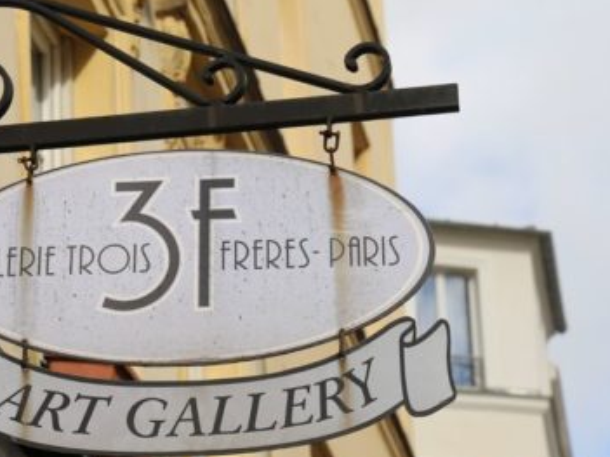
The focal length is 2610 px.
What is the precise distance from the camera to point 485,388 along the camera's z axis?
38433 mm

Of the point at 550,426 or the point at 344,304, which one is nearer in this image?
the point at 344,304

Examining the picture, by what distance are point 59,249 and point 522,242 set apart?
3271 cm

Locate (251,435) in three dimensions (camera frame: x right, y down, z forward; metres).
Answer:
(-0.13, 0.51, 6.49)

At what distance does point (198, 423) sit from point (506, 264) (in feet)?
109

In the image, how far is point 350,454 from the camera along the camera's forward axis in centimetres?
2008

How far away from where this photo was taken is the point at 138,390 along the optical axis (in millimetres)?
6571

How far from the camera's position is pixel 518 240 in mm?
39278

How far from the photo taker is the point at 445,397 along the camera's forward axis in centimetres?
645

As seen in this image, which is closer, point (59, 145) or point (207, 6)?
point (59, 145)

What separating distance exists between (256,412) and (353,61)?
3.65 feet

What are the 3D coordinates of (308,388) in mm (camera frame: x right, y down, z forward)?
(9, 399, 6515)

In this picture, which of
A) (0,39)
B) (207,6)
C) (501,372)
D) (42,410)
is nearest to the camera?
(42,410)

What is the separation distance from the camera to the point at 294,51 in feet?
67.3

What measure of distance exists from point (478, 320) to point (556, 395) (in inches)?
86.1

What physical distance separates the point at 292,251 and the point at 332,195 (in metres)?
0.20

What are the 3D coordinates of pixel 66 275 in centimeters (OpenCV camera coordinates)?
(-62, 12, 679)

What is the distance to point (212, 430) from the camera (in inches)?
257

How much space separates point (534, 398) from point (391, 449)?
52.5ft

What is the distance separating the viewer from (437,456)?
37.7 metres

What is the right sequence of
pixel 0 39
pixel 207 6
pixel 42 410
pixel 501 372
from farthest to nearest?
pixel 501 372, pixel 207 6, pixel 0 39, pixel 42 410

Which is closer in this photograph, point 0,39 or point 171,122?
point 171,122

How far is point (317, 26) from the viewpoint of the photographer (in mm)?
21422
